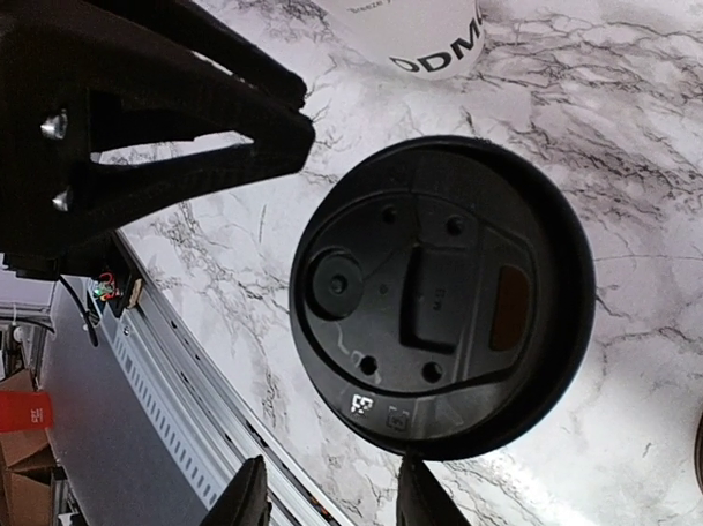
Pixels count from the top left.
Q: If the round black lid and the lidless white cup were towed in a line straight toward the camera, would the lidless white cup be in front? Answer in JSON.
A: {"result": "no"}
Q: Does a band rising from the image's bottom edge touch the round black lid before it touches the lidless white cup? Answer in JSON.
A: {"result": "yes"}
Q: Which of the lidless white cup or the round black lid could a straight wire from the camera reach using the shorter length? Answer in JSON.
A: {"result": "the round black lid"}
